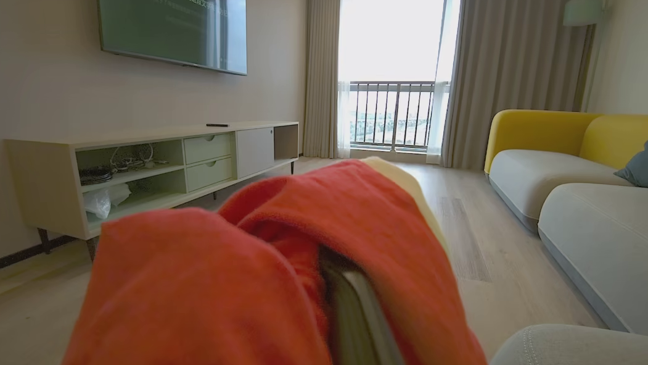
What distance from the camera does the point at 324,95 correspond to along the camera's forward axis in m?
3.689

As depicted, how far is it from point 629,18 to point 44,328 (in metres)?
3.952

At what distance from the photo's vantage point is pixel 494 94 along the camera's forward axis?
324.7 centimetres

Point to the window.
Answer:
[394, 62]

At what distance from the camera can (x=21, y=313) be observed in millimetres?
949

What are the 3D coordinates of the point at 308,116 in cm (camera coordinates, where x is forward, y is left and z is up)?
(380.5, 19.3, 82.0)

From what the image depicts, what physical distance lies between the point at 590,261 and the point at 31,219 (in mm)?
2073

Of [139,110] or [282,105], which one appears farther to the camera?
[282,105]

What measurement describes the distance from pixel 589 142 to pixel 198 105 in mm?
2811

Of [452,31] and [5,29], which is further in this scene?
[452,31]

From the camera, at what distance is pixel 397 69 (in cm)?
361.3

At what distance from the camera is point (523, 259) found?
140.0 cm

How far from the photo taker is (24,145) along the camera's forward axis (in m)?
1.088

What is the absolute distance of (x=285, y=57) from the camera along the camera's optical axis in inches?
125.39

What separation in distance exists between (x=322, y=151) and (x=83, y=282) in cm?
297.0

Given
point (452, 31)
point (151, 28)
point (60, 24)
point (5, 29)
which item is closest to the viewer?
point (5, 29)

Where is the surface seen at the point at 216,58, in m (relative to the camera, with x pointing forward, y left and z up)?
(2.058, 0.741, 0.854)

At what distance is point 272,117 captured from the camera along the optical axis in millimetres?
3092
